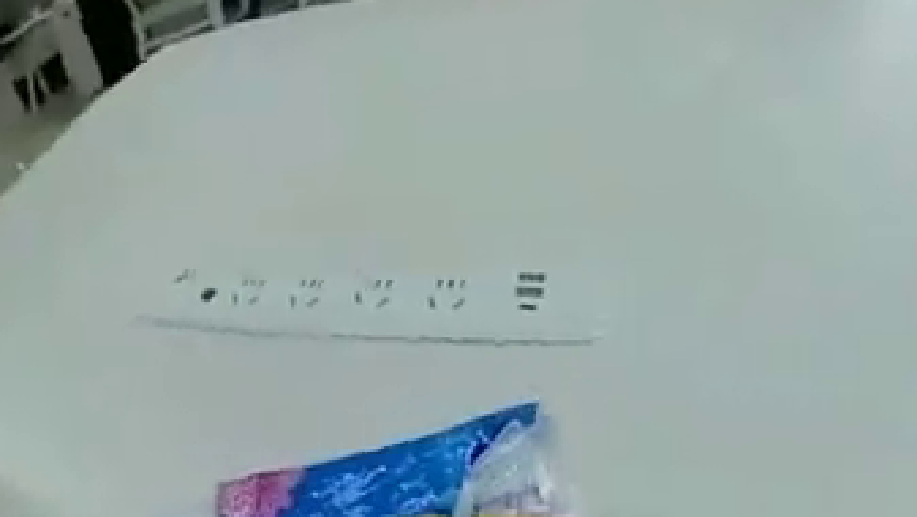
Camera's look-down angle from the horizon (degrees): 41°
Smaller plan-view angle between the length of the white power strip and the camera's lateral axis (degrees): 12°
